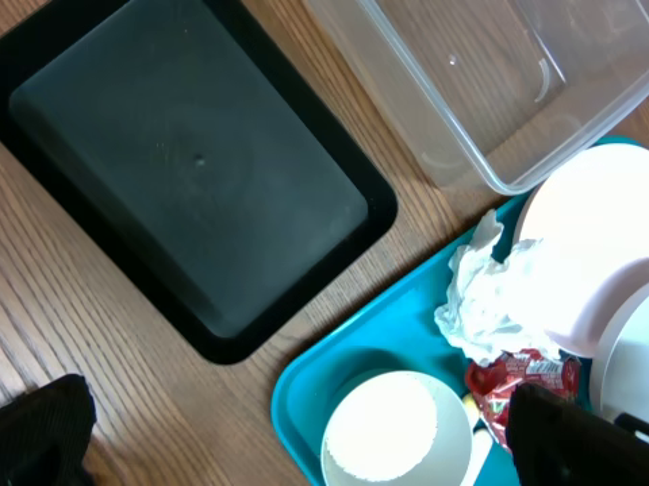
In this picture, the shiny red wrapper is left of the gripper or right?
From what I can see, right.
What's the remaining forward stroke to the black tray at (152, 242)?
Around 23.5 centimeters forward.
Teleop check — nudging the hand 50 centimeters forward, would it still be short of the shiny red wrapper? Answer yes or no.
no
Relative to the gripper, is the black tray on the left? Answer yes or no.
yes
